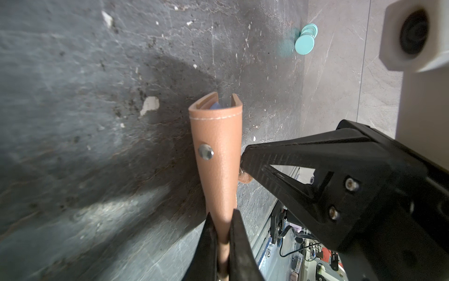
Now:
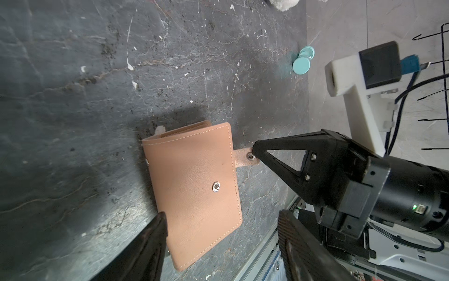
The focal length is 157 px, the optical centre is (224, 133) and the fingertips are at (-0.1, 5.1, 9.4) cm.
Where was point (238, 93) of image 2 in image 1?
[247, 65]
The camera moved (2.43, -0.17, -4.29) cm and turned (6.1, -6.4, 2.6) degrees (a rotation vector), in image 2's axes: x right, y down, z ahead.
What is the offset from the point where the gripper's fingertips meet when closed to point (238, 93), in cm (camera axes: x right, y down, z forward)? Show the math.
Same point in image 1: (247, 65)
Lens distortion: small
With the camera's turn undone = (247, 65) rotated by (-6.1, 6.4, -2.6) degrees = (261, 82)
Parallax in x = 261 − 238 = 23 px
Pixels from centre = 261 − 224 = 37 px
Depth = (focal length × move right − pixels from centre × move ahead) / parallax = (157 × 2.43 − 37 × (-4.29)) / 23 = (381.51 − (-158.73)) / 23 = 540.24 / 23 = 23.5 cm
Right of the camera ≈ 2.2 cm
Down from the camera ≈ -5.6 cm
From the fingertips = (right, down, depth) − fingertips = (2.2, -5.6, 23.5) − (-0.1, 5.1, 9.4) = (2.3, -10.7, 14.1) cm
If I closed now, would that point be between the fingertips? no
